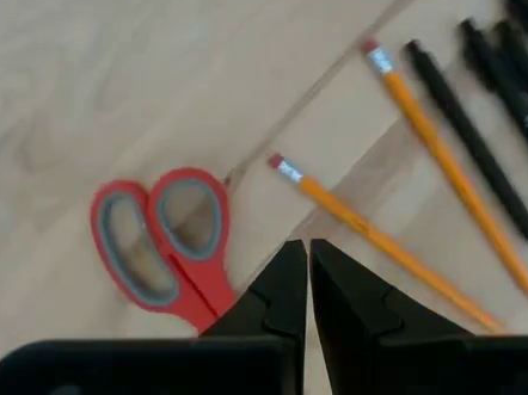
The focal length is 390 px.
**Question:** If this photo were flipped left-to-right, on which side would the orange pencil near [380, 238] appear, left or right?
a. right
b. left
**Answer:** b. left

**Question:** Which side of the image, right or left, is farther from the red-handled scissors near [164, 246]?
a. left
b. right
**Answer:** b. right

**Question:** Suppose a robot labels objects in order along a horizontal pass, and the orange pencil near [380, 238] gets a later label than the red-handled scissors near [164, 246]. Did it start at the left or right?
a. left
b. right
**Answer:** a. left

